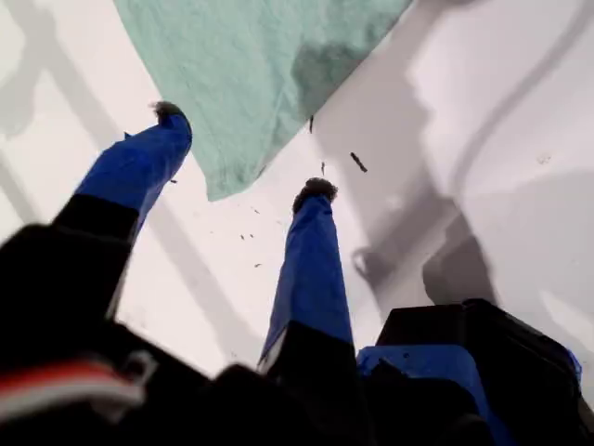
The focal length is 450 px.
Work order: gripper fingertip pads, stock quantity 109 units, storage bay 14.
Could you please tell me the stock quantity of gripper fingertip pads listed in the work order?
The listed stock quantity is 109 units.

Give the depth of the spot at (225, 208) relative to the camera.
About 327 mm.

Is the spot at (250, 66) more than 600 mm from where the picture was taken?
No.

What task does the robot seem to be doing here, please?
The robot seems to be reaching down to handle a piece of cloth on a white surface.

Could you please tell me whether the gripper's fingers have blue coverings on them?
Yes, the gripper's fingers have blue coverings.

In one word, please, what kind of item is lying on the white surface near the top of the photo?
Cloth

